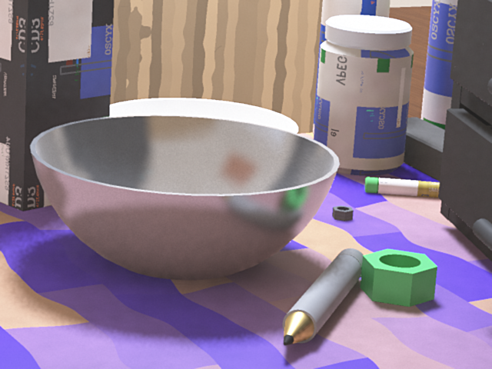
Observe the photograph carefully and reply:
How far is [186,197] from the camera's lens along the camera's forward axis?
2.805ft

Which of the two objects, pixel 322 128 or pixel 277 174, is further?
pixel 322 128

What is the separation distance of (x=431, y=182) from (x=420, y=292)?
0.228 meters

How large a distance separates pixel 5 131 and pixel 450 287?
1.017 feet

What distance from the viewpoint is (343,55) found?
114.5cm

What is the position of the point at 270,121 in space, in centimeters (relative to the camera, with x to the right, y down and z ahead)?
(1.8, -4.8, 118.1)

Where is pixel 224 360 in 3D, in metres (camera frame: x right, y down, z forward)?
(-0.011, 0.091, 0.807)

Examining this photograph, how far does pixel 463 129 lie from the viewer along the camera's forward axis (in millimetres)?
1009

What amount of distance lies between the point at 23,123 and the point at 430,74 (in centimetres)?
39.6

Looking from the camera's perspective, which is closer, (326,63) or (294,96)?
(326,63)

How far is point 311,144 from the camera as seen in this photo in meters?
0.986

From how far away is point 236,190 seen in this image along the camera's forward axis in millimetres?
1015

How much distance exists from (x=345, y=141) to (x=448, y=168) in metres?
0.138

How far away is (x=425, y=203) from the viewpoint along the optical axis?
3.640 ft

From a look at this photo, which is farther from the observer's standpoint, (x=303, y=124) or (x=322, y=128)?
(x=303, y=124)

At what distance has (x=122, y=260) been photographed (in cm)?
90.7

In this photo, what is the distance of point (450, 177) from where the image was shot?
1.032 m

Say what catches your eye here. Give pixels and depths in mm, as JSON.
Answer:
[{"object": "nut", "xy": [342, 213], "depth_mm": 1054}]
